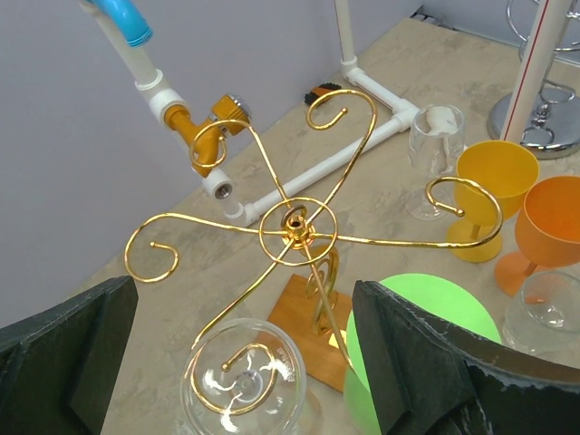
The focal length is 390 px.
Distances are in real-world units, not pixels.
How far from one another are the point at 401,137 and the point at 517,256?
28.2 centimetres

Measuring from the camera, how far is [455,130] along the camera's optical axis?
1.682ft

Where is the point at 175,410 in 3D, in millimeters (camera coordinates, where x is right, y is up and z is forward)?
(-162, -273, 537)

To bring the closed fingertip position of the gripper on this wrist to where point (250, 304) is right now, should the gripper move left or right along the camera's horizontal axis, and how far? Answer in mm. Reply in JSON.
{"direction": "left", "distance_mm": 44}

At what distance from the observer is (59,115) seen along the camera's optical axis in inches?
20.66

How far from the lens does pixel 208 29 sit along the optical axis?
61.0cm

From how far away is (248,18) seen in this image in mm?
648

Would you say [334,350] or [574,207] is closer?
[574,207]

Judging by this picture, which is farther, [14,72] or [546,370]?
[14,72]

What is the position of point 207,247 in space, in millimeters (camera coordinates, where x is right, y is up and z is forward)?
(-146, -53, 679)

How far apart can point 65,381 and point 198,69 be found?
619mm

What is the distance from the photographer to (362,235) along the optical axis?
0.630 metres

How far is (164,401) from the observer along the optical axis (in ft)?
1.792

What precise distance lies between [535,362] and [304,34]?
76.9 centimetres

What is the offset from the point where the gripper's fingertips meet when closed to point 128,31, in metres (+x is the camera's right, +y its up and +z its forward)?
(-0.094, 0.154, 0.115)

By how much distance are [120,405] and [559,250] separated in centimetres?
59.2

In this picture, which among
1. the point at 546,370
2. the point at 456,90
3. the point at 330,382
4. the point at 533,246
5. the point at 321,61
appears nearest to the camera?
the point at 546,370

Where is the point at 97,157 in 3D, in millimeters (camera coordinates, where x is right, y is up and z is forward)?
(-303, 95, 593)

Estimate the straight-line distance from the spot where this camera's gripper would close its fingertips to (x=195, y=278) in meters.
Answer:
0.527

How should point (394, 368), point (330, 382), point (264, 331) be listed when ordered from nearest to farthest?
point (394, 368), point (264, 331), point (330, 382)

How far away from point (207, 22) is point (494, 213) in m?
0.491

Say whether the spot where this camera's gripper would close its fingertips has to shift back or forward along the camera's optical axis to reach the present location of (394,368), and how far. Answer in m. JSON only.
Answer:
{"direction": "back", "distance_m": 0.041}

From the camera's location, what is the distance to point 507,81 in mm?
744

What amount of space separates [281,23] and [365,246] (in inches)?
16.60

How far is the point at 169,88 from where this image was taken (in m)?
0.432

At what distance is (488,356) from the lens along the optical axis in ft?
0.259

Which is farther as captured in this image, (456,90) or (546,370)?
(456,90)
